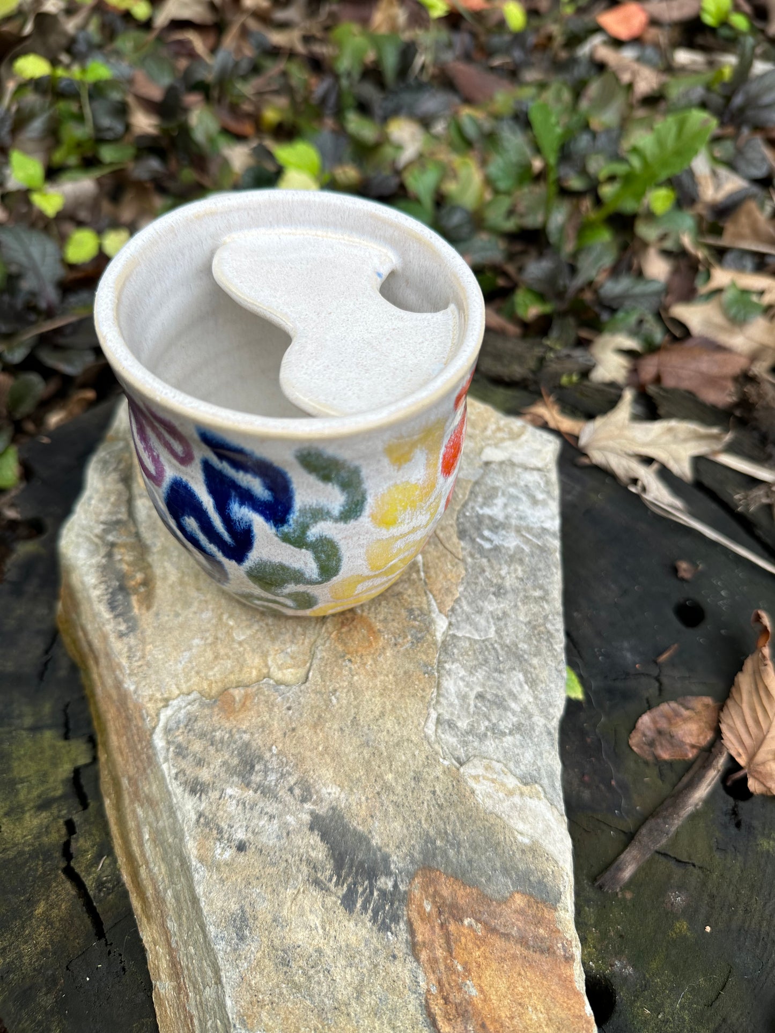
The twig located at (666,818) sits 28 cm from the camera.
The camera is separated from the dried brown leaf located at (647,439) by 36 cm.
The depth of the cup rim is 23 cm.
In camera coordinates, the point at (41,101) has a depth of 42 cm.
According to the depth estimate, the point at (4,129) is 41 cm from the camera.
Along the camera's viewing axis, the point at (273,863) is 26 cm out.
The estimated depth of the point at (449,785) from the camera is 27 cm.
